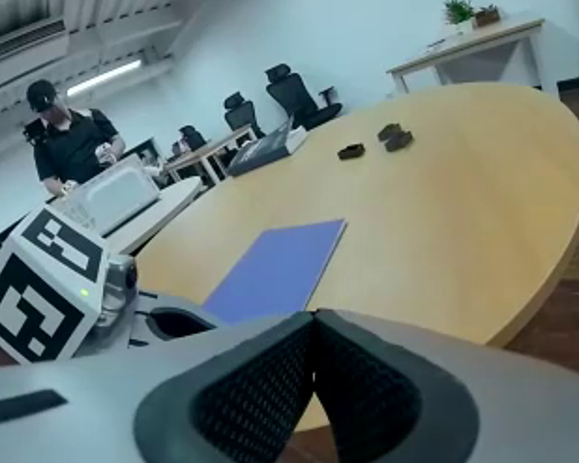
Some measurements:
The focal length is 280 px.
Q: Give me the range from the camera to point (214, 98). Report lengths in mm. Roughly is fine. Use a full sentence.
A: The camera is separated from point (214, 98) by 4450 millimeters.
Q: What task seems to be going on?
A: Handling items on a table with a gripper
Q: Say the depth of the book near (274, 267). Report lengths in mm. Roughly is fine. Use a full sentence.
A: From the viewpoint of this photo, the book near (274, 267) is 365 millimeters away.
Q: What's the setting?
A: It's an office-like room with light wooden tables and black office chairs.
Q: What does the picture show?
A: A gripper is held over a round wooden table with a blue-purple flat item, a thick book-like item and small dark objects on it, while a person in a black cap stands in the background of an office.
